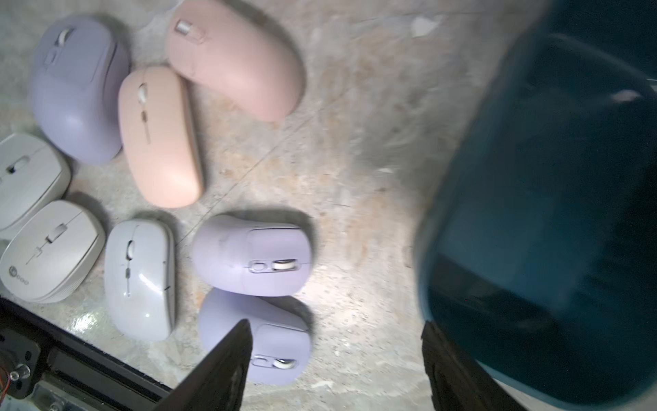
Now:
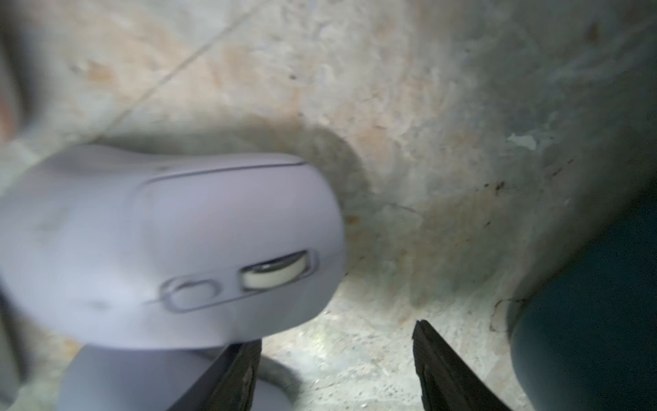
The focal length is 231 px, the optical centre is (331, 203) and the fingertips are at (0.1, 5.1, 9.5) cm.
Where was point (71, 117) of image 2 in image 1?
[216, 189]
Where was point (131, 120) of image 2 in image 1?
[237, 186]
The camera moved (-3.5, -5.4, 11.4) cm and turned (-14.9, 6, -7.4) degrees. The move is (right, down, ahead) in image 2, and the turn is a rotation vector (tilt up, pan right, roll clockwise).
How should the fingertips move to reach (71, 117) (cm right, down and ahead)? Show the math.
Same point in image 1: (216, 189)
Lens distortion: small
Corrected for the turn = (216, 189) rotated by (14.9, -6, 7.4) degrees = (183, 105)
Parallax in x = 183 - 71 = 112 px
Pixels from centre = 183 - 331 = -148 px
Depth = (focal length * move right - pixels from centre * move ahead) / parallax = (231 * (-3.5) - (-148) * 11.4) / 112 = (-808.5 - (-1687.2)) / 112 = 878.7 / 112 = 7.8 cm
Right of the camera: about -8.8 cm
Down from the camera: about -2.7 cm
Offset = (right, down, depth) - fingertips = (-8.8, -2.7, 7.8) - (0.1, 5.1, 9.5) = (-8.9, -7.8, -1.7) cm
Would closing now pinch that exact spot? no
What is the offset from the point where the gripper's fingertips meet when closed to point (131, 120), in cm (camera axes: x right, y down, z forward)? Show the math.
Same point in image 1: (237, 186)
Lens distortion: small
Corrected for the turn = (237, 186) rotated by (14.9, -6, 7.4) degrees = (208, 105)
Parallax in x = 208 - 131 = 77 px
Pixels from centre = 208 - 331 = -123 px
Depth = (focal length * move right - pixels from centre * move ahead) / parallax = (231 * (-3.5) - (-123) * 11.4) / 77 = (-808.5 - (-1402.2)) / 77 = 593.7 / 77 = 7.7 cm
Right of the camera: about -6.7 cm
Down from the camera: about -2.6 cm
Offset = (right, down, depth) - fingertips = (-6.7, -2.6, 7.7) - (0.1, 5.1, 9.5) = (-6.8, -7.7, -1.8) cm
Would closing now pinch that exact spot? no
